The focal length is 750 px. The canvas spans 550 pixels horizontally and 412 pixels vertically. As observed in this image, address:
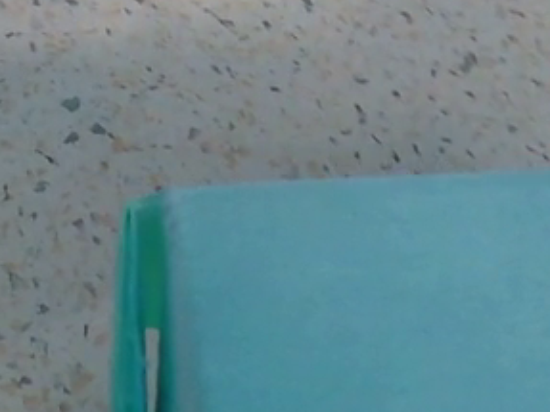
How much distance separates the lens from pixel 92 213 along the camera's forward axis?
0.164 metres

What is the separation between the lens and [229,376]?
51 millimetres

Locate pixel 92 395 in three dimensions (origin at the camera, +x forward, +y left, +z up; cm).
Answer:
(14.6, 3.7, -3.9)

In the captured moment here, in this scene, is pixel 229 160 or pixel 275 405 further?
pixel 229 160

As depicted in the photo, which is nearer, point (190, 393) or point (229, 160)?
point (190, 393)

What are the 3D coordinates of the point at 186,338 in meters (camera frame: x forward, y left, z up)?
(0.053, 0.006, -0.010)

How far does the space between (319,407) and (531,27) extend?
20.2cm

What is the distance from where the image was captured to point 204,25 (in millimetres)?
195

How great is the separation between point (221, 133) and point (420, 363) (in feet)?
0.439

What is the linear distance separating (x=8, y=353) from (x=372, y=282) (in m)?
0.109

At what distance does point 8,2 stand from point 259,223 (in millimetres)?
145

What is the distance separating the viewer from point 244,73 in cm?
19.3

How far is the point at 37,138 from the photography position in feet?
0.547

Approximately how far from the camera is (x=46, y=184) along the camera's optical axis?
16.3 cm

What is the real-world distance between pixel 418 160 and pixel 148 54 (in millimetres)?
73

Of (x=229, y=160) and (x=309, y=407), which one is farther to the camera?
(x=229, y=160)

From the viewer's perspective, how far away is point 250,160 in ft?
0.599

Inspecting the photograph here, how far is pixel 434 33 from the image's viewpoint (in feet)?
0.716

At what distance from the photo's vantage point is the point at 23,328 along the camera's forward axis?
148 millimetres

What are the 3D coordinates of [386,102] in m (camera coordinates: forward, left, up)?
(0.203, -0.027, 0.026)

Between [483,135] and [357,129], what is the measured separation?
0.035m
